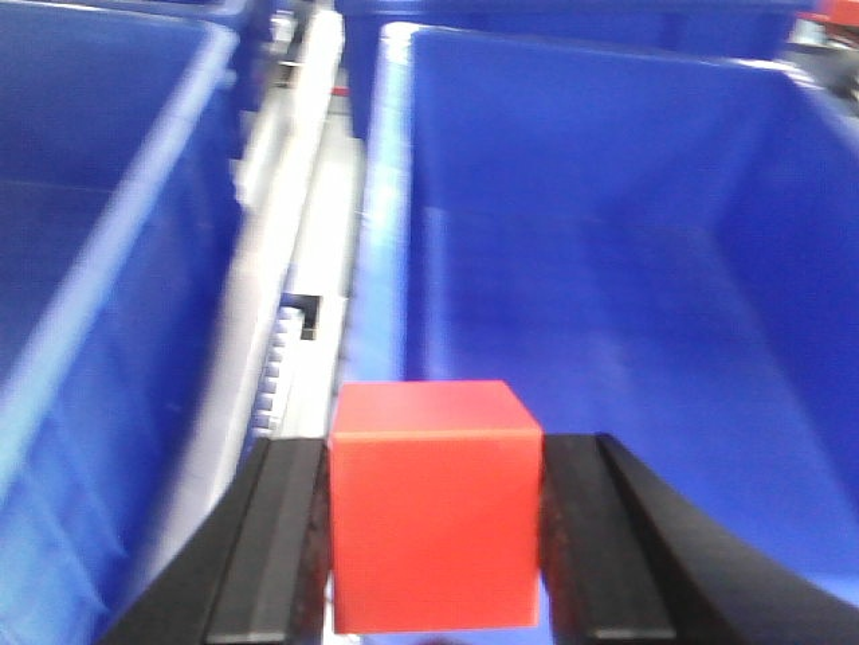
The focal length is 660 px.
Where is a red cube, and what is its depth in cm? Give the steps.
Position in the image: (436, 460)
Opposite edges: (332, 507), (537, 507)
Size in pixels = 537 - 332 = 205 px
True size ≈ 3.2 cm
Distance = focal length * true size / size in pixels = 660 * 3.2 / 205 = 10.3 cm
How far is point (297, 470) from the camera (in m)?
0.097
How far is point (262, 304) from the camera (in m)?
0.494
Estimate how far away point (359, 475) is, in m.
0.100
